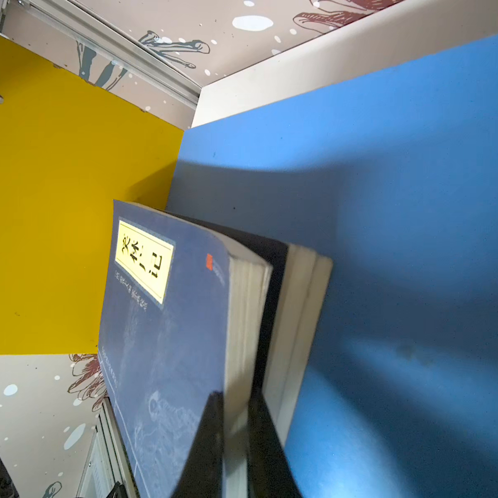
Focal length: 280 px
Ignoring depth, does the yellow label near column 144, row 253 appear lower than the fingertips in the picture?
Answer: no
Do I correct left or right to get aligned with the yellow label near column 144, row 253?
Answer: left
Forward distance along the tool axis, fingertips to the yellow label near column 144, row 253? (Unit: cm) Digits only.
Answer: 8.9
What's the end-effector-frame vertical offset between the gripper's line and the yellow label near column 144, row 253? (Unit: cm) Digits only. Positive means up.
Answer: 0.6
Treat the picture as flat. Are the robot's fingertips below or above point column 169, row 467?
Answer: above
